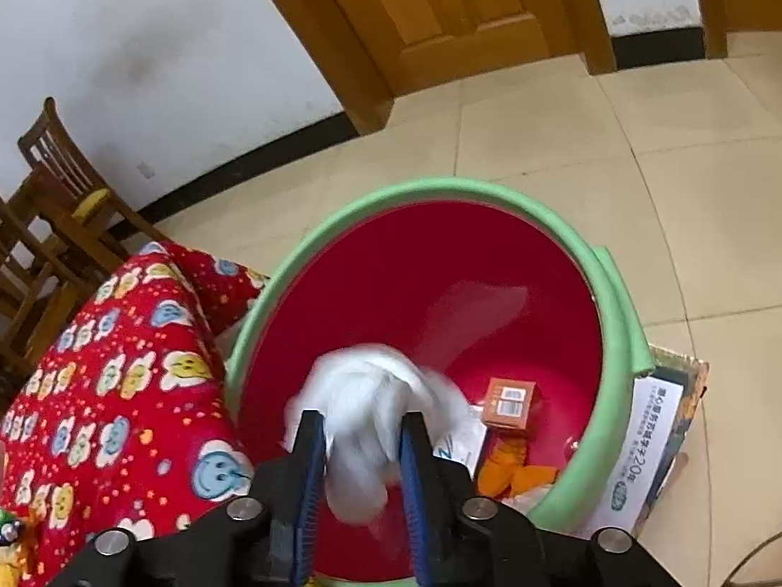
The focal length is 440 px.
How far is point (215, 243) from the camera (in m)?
1.683
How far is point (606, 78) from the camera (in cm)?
110.7
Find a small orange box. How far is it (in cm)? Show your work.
Position in the image: (510, 400)
Edges: (503, 431), (512, 379)
Span in pixels = √((512 - 503)² + (431 - 379)²) = 53 px
Physical span ≈ 4.7 cm
Distance from the camera = focal length × physical span / span in pixels = 440 × 4.7 / 53 = 39.0 cm
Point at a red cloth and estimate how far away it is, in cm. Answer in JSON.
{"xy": [117, 432], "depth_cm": 24.2}
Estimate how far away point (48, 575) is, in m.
0.196
